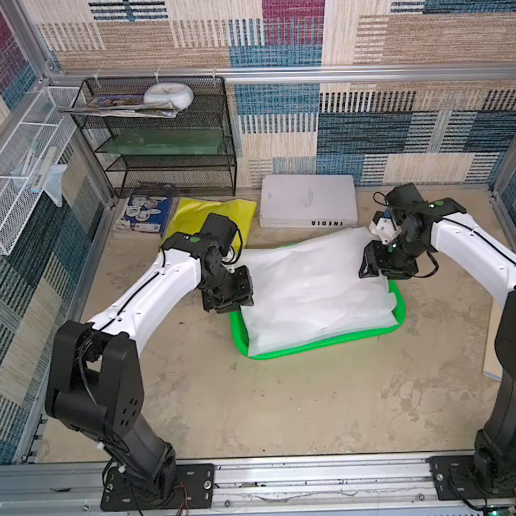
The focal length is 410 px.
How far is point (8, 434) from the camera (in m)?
0.81
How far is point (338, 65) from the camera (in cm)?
95.9
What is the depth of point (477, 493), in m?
0.73
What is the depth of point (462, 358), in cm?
90.7
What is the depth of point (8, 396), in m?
0.81
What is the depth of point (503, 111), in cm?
107.2
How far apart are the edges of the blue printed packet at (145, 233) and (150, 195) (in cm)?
12.9
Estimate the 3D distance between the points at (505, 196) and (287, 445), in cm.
95.8
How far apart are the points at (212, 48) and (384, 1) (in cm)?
38.7
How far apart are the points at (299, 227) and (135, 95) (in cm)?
53.2
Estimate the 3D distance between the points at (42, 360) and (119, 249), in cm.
31.8
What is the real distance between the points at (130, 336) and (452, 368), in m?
0.71
